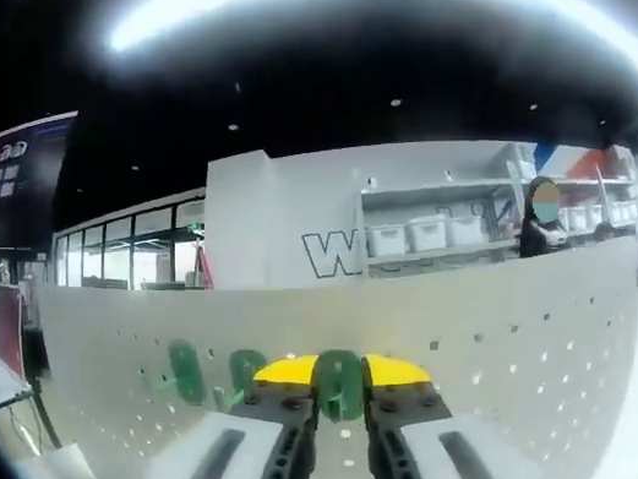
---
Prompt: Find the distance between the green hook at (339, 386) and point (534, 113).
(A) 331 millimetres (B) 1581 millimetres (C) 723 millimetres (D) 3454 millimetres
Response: D

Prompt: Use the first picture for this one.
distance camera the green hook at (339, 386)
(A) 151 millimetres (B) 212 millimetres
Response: A

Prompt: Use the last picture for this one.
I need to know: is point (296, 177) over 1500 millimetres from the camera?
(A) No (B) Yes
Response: B

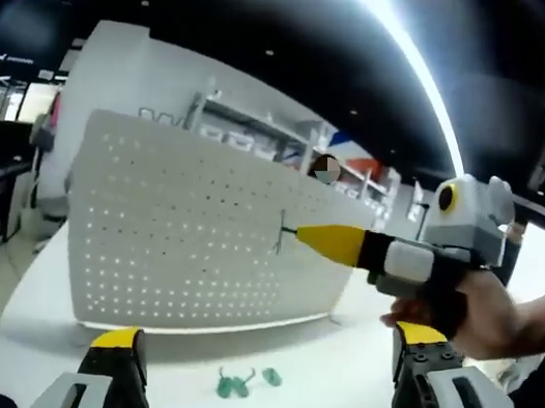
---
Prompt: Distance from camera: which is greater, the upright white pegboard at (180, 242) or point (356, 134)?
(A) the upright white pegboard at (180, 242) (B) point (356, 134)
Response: B

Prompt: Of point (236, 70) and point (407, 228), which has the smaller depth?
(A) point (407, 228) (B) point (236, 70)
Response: B

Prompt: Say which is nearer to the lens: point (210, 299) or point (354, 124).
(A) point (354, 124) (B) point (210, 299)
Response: B

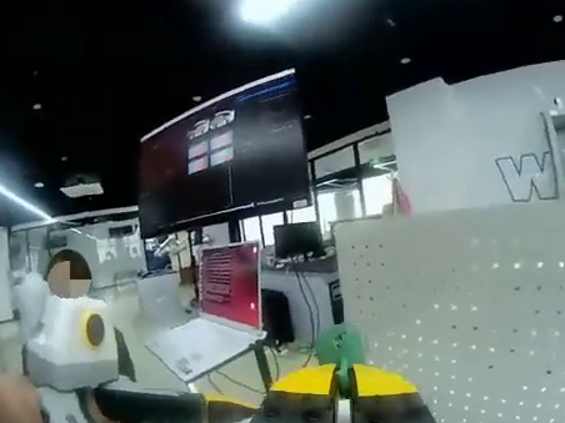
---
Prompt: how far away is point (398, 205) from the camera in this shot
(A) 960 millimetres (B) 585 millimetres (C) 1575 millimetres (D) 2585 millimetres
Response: D

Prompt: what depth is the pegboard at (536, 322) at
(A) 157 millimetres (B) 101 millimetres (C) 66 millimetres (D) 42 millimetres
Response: A

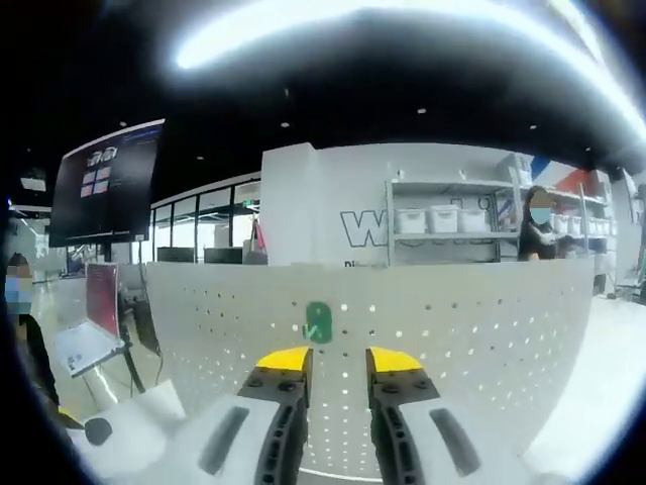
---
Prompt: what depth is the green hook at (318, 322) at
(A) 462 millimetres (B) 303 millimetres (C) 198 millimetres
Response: C

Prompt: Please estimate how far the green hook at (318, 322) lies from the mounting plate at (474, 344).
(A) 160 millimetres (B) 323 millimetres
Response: A

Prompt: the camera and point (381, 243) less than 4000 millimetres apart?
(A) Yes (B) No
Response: A

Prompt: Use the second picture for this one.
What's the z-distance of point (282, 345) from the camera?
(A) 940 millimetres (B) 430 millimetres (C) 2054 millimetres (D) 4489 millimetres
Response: B

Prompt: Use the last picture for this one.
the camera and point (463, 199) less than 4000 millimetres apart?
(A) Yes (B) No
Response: A

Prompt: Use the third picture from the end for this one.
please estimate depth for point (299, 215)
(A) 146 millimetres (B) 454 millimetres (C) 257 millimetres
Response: B

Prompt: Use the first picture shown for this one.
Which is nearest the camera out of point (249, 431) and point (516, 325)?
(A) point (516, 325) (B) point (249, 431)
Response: B

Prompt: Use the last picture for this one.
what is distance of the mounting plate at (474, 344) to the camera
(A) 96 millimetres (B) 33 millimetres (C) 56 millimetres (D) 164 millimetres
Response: D

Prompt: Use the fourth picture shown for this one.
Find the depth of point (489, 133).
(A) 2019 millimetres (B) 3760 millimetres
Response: A

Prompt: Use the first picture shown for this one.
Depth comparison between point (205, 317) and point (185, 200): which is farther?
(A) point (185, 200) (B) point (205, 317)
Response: A

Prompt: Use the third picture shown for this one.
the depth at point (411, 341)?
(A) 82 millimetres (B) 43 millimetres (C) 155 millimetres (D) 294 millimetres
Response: D

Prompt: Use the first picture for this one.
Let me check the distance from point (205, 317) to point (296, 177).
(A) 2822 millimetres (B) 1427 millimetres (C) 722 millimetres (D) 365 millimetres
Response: A

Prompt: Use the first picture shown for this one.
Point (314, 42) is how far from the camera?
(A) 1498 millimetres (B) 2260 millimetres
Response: A

